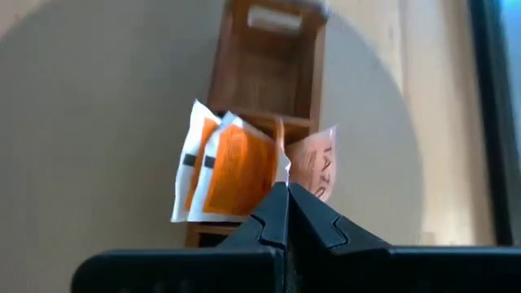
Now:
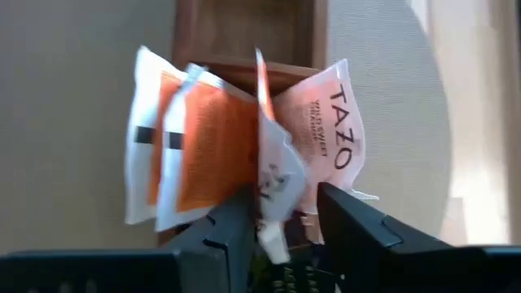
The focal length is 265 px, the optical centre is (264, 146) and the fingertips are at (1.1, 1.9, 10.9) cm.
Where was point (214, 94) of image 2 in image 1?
[240, 133]
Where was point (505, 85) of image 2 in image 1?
[469, 143]
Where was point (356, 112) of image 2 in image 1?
[334, 163]
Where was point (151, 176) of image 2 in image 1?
[190, 189]
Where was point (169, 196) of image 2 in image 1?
[200, 201]
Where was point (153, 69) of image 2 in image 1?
[200, 116]
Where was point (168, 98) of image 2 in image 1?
[208, 135]
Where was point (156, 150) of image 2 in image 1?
[196, 171]
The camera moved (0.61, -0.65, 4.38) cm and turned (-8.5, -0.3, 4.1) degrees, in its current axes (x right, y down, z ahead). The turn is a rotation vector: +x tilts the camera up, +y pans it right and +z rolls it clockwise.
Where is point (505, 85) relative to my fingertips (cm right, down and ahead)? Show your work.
In image 1: (469, 143)
Lens distortion: small
With the camera's turn undone = (469, 143) rotated by (8.5, 0.3, -4.1) degrees = (473, 88)
Disparity in x = 473 - 505 = -32 px
Pixels from centre = 473 - 264 = 209 px
Depth = (focal length * move right - pixels from centre * move ahead) / disparity = (265 * 0.61 - 209 * 4.38) / (-32) = (161.65 - 915.42) / (-32) = -753.77 / (-32) = 23.6 cm
Right of the camera ~ 21.8 cm
Down from the camera ~ -5.5 cm
From the fingertips = (right, down, depth) - fingertips = (21.8, -5.5, 23.6) - (1.1, 1.9, 10.9) = (20.7, -7.4, 12.7) cm
Would the fingertips close on that exact spot? no
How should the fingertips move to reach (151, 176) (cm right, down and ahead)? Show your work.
In image 1: (190, 189)
Lens distortion: small
With the camera's turn undone = (190, 189) rotated by (8.5, 0.3, -4.1) degrees = (194, 154)
Disparity in x = 194 - 151 = 43 px
Pixels from centre = 194 - 264 = -70 px
Depth = (focal length * move right - pixels from centre * move ahead) / disparity = (265 * 0.61 - (-70) * 4.38) / 43 = (161.65 - (-306.6)) / 43 = 468.25 / 43 = 10.9 cm
Right of the camera = (x - centre x) * depth / focal length = (151 - 264) * 10.9 / 265 = -4.6 cm
Down from the camera = (y - centre y) * depth / focal length = (176 - 146) * 10.9 / 265 = 1.2 cm
From the fingertips = (right, down, depth) - fingertips = (-4.6, 1.2, 10.9) - (1.1, 1.9, 10.9) = (-5.7, -0.7, 0.0) cm
Would the fingertips close on that exact spot? no
